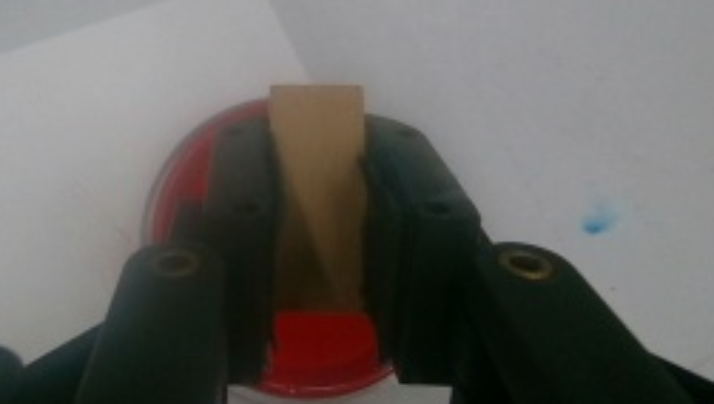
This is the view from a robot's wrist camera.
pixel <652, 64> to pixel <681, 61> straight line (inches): 0.5
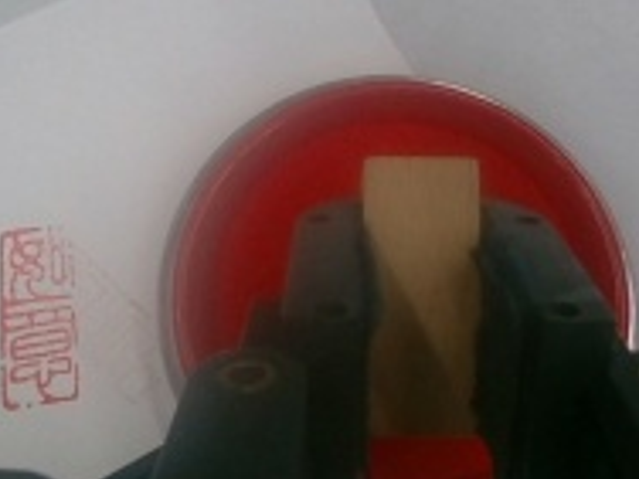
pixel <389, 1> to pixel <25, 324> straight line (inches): 3.7
